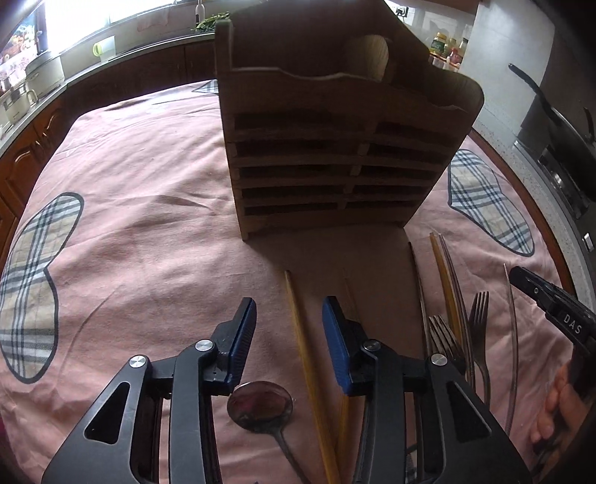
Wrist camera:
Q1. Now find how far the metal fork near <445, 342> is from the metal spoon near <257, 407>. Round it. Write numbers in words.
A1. Thirteen centimetres.

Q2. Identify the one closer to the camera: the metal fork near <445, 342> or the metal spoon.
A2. The metal spoon.

